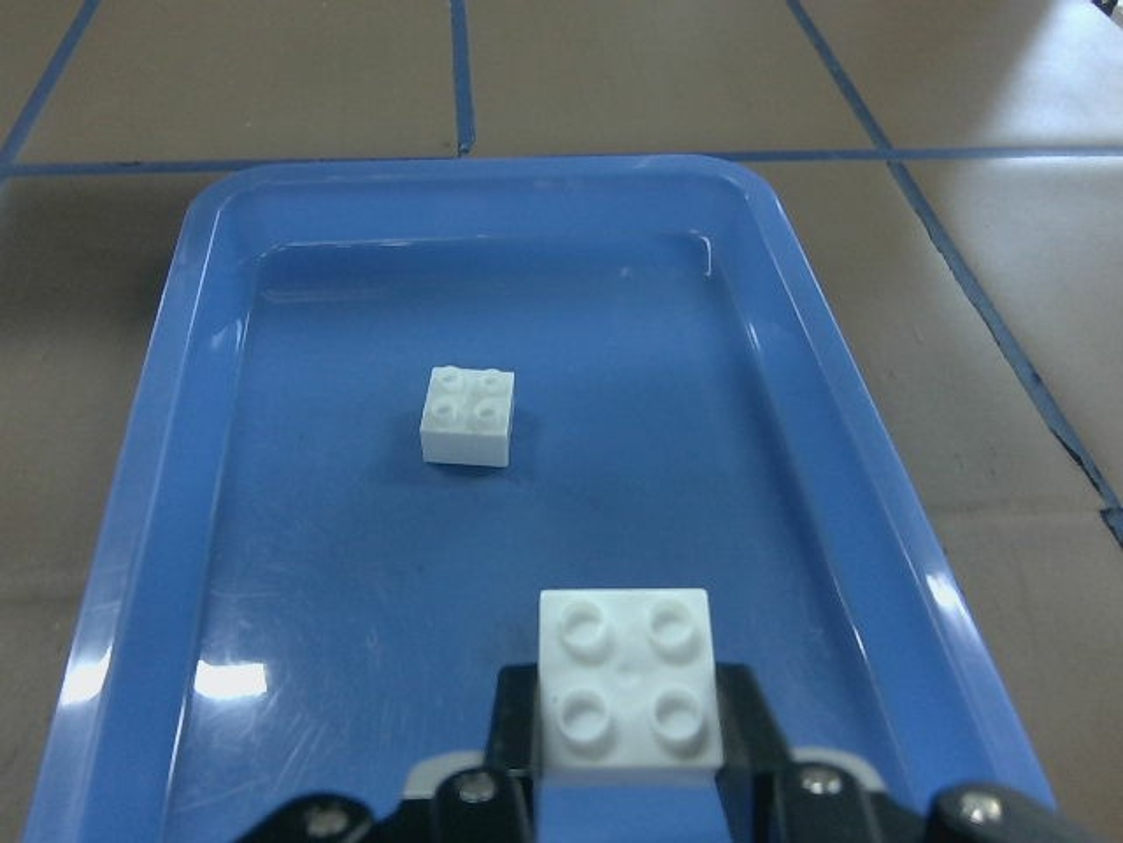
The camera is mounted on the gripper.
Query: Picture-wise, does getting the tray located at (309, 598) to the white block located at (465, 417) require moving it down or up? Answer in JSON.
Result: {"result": "up"}
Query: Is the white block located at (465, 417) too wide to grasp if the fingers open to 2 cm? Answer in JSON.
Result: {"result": true}
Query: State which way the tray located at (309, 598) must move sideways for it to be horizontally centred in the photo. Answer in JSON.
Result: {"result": "right"}
